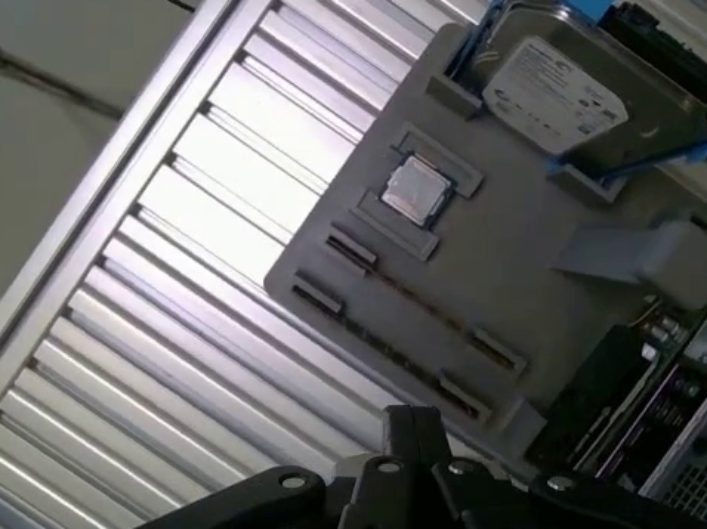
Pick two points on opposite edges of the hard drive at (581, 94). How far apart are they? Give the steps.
True size ≈ 9.9 cm
Opposite edges: (486, 37), (675, 151)
Size in the image = √((675 - 486)² + (151 - 37)²) = 221 px
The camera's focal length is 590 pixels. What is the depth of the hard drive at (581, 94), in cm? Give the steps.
Distance = focal length × true size / size in the image = 590 × 9.9 / 221 = 26.4 cm
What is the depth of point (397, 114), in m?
0.362
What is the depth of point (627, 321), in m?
0.366
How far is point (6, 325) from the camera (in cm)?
36.7
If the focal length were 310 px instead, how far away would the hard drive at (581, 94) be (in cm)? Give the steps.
Distance = focal length × true size / size in the image = 310 × 9.9 / 221 = 13.9 cm
